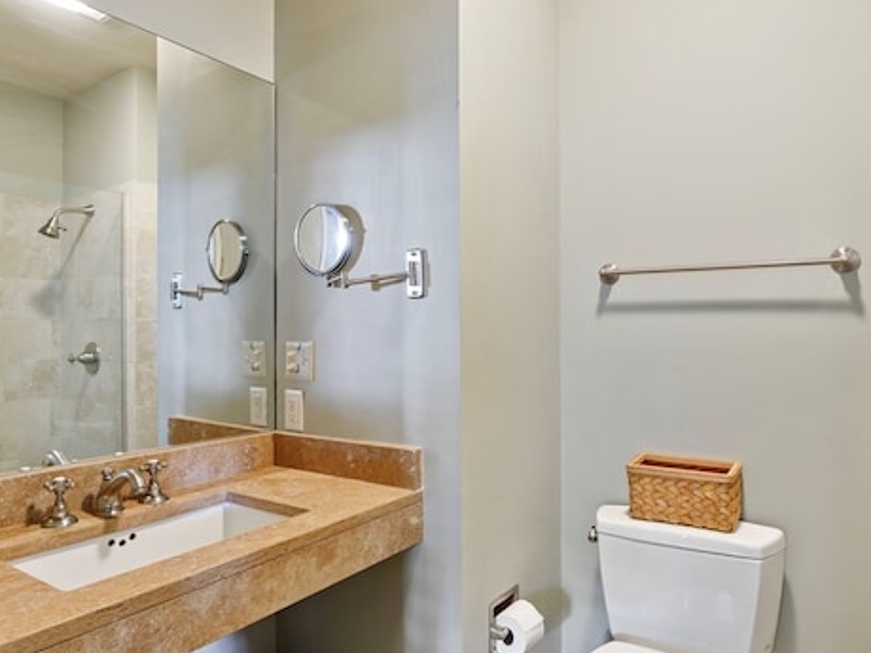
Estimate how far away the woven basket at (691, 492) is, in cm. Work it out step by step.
Edge pixels: (628, 486), (743, 498)
Real span ≈ 29.6 cm
Span in the image = √((743 − 628)² + (498 − 486)²) = 116 px
Focal length ≈ 600 px
Depth = focal length × real span ÷ span in the image = 600 × 29.6 ÷ 116 = 153.1 cm
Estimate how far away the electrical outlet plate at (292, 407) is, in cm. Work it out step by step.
Edge pixels: (294, 389), (294, 430)
Real span ≈ 12.0 cm
Span in the image = 430 − 389 = 41 px
Depth = focal length × real span ÷ span in the image = 600 × 12.0 ÷ 41 = 175.6 cm
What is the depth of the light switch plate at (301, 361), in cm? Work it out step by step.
Edge pixels: (299, 341), (300, 380)
Real span ≈ 11.4 cm
Span in the image = √((300 − 299)² + (380 − 341)²) = 39 px
Depth = focal length × real span ÷ span in the image = 600 × 11.4 ÷ 39 = 175.4 cm
